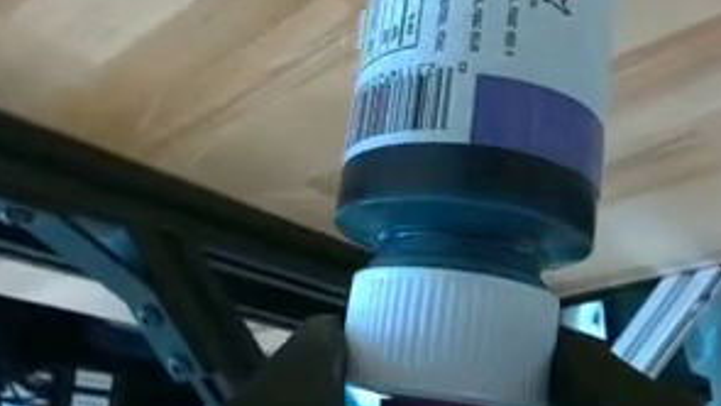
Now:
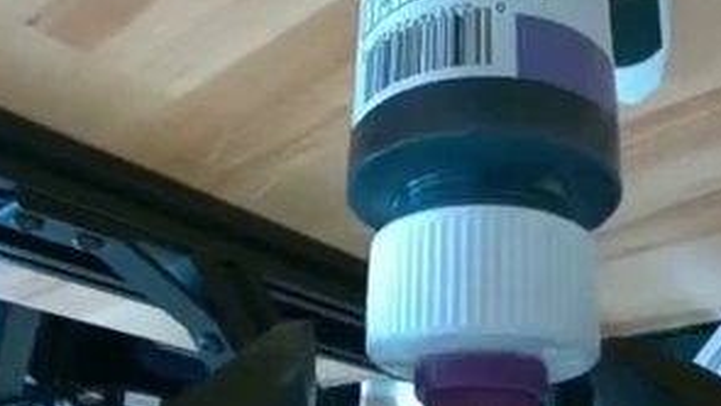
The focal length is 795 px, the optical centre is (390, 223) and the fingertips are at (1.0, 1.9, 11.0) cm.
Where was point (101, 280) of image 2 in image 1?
[34, 255]
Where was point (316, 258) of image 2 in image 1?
[255, 225]
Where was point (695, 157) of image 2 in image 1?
[630, 114]
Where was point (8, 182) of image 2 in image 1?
out of view
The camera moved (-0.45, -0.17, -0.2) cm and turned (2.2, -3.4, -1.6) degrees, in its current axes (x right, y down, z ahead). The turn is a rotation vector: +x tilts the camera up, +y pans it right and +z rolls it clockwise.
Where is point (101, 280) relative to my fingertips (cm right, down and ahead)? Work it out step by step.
Match in image 1: (34, 255)
Lens distortion: small
With the camera's turn undone = (34, 255) rotated by (-2.2, 3.4, 1.6) degrees = (87, 275)
Shift in x = 87 − 101 = -14 px
Pixels from centre = 87 − 390 = -303 px
Depth = (focal length × move right − pixels from centre × move ahead) ÷ shift = (795 × (-0.45) − (-303) × (-0.2)) ÷ (-14) = (-357.75 − 60.6) ÷ (-14) = -418.35 ÷ (-14) = 29.9 cm
Right of the camera = (x − centre x) × depth ÷ focal length = (101 − 390) × 29.9 ÷ 795 = -10.9 cm
Down from the camera = (y − centre y) × depth ÷ focal length = (280 − 223) × 29.9 ÷ 795 = 2.1 cm
From the fingertips = (right, down, depth) − fingertips = (-10.9, 2.1, 29.9) − (1.0, 1.9, 11.0) = (-11.9, 0.2, 18.9) cm
Would the fingertips close on that exact spot? no
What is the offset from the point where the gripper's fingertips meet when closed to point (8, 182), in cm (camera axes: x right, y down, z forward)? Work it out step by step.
Match in image 1: out of view, so can't triangulate
Depth ≈ 23.0 cm
Right of the camera = (x − centre x) × depth ÷ focal length = (8 − 390) × 23.0 ÷ 795 = -11.1 cm
Down from the camera = (y − centre y) × depth ÷ focal length = (182 − 223) × 23.0 ÷ 795 = -1.2 cm
From the fingertips = (right, down, depth) − fingertips = (-11.1, -1.2, 23.0) − (1.0, 1.9, 11.0) = (-12.1, -3.1, 12.0) cm
Would the fingertips close on that exact spot? no
